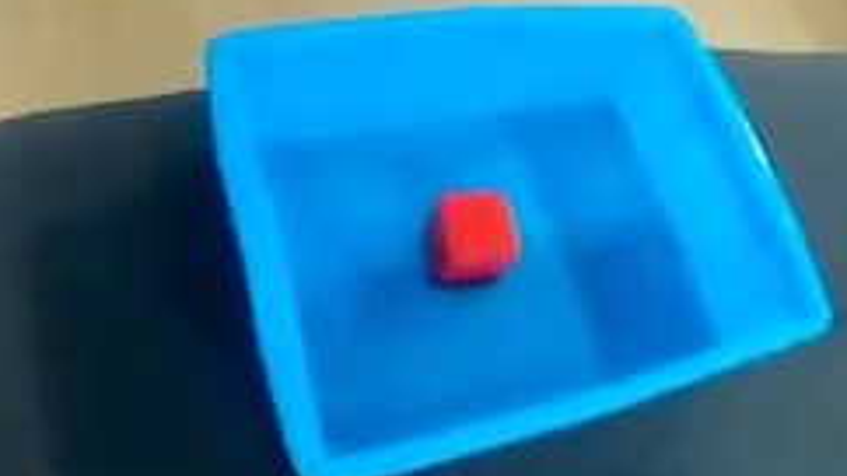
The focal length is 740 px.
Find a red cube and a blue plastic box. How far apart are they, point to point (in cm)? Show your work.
Red cube: pixel (470, 229), depth ≈ 29.2 cm
Blue plastic box: pixel (663, 278), depth ≈ 34.0 cm
Difference across the image ≈ 10.2 cm
Depth difference = 34.0 − 29.2 = 4.8 cm
Straight-line distance = √(difference across the image² + depth difference²) = √(10.2² + 4.8²) = 11.3 cm
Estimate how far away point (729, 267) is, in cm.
31.8
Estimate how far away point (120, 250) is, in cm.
29.6
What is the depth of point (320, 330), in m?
0.295
